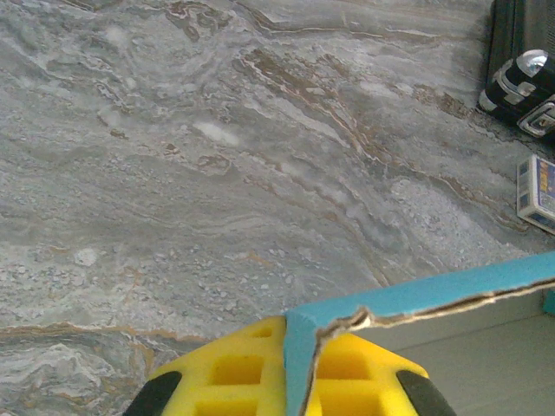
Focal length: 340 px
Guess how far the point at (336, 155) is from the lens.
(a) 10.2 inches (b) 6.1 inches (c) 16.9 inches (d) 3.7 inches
a
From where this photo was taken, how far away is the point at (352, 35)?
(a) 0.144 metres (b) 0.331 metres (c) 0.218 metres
b
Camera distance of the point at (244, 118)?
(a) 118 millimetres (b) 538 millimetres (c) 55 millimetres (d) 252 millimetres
d
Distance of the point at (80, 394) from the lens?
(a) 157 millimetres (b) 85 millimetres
a
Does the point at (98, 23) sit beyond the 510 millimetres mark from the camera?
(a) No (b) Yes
a
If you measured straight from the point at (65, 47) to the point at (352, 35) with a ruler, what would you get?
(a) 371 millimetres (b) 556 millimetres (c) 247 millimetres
c
